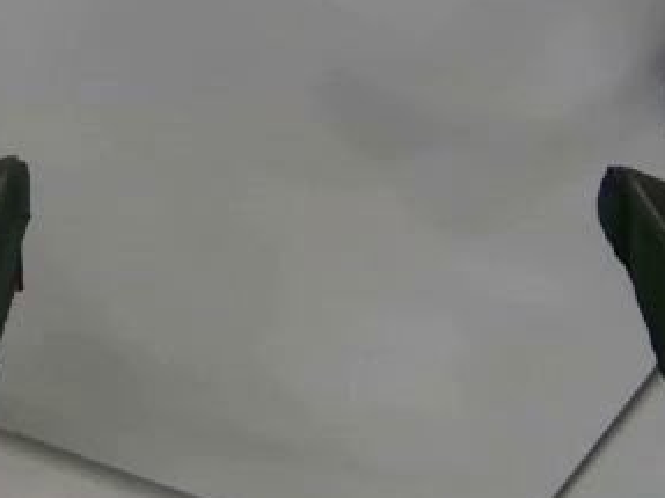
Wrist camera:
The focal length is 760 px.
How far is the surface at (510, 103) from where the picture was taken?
It's roughly 0.237 metres from the lens.
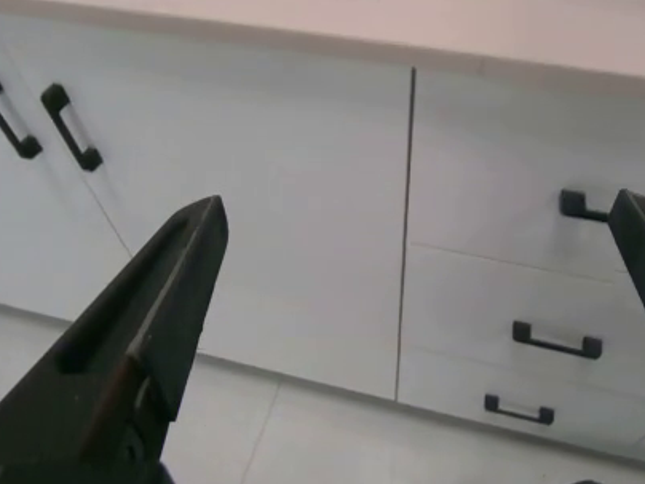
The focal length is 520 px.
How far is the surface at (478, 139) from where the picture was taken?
It's roughly 0.399 metres from the lens.
